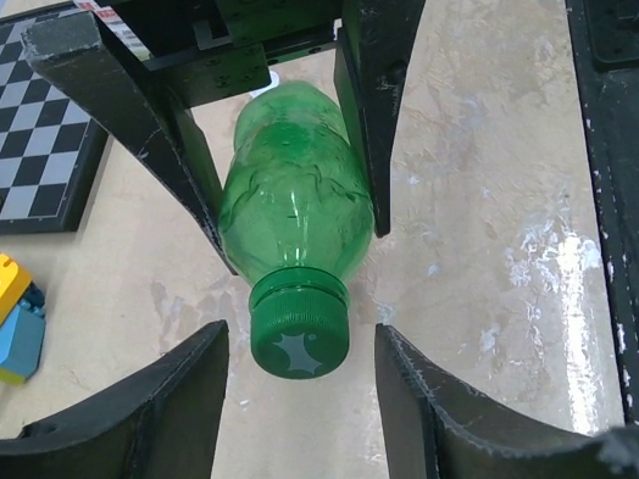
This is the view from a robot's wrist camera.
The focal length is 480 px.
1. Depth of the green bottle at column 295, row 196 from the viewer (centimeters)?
Roughly 16.2 centimeters from the viewpoint.
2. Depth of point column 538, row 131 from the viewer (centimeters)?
Roughly 35.4 centimeters from the viewpoint.
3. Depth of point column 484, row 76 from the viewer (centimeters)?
Roughly 39.0 centimeters from the viewpoint.
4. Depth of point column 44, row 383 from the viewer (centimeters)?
Roughly 38.5 centimeters from the viewpoint.
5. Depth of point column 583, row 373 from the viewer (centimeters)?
Roughly 27.6 centimeters from the viewpoint.
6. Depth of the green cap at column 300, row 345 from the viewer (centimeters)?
Roughly 13.5 centimeters from the viewpoint.
